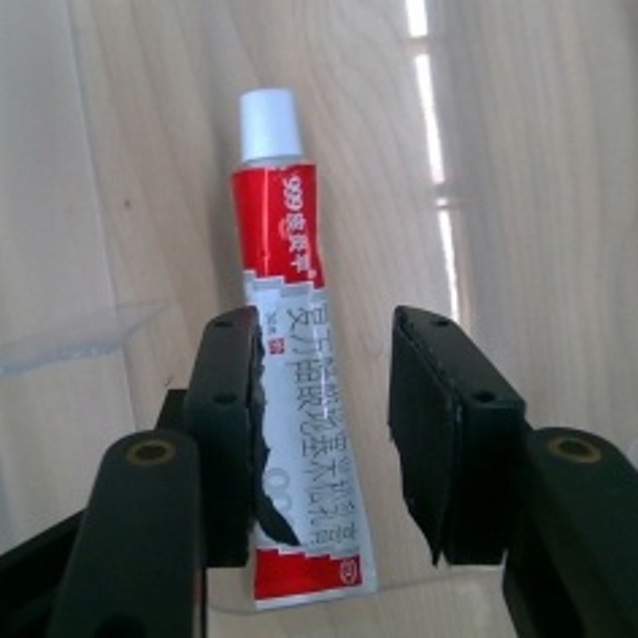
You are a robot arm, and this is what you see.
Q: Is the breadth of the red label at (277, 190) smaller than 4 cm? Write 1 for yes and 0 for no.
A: 1
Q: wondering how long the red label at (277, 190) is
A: Roughly 2.4 cm at its longest.
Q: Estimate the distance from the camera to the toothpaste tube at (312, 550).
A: Approximately 12.1 cm.
